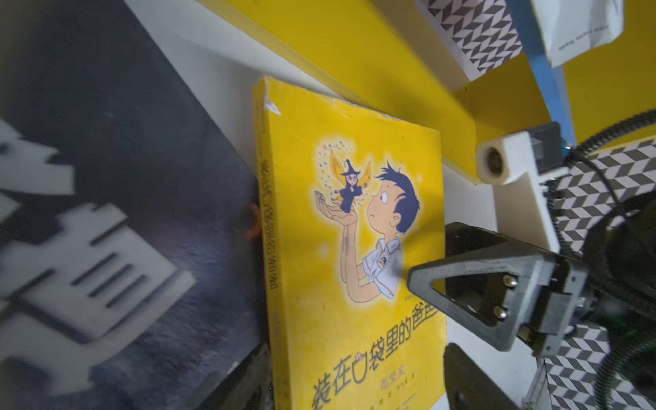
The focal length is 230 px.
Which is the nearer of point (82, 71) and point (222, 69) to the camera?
point (82, 71)

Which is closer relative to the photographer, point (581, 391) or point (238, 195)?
point (238, 195)

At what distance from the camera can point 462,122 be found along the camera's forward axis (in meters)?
0.401

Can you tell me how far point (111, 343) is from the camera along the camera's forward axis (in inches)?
3.11

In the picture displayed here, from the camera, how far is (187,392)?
9.2 centimetres

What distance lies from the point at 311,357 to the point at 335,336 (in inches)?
0.66

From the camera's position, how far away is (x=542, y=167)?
0.161m

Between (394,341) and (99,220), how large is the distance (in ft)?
0.533

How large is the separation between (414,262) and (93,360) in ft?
0.552

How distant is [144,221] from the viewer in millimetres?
87

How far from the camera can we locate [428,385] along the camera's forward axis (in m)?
0.182

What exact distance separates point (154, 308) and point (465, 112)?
49.5cm

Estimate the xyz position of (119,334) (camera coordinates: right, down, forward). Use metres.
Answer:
(-0.079, 0.038, 0.080)

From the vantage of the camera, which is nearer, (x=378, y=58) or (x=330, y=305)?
(x=330, y=305)

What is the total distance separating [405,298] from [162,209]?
14.9 centimetres

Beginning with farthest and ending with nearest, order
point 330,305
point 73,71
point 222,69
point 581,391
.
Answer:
point 581,391 > point 222,69 > point 330,305 > point 73,71

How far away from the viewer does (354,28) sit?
0.227 meters

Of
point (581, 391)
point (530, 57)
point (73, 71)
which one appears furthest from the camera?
point (581, 391)

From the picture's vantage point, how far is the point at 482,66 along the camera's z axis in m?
0.564

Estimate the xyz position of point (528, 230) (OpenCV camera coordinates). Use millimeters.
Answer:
(136, 8, 170)

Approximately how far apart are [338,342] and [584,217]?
0.767m

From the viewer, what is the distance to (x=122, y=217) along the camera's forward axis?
0.272 feet

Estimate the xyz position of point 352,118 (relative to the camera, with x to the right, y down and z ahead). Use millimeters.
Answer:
(5, -58, 142)
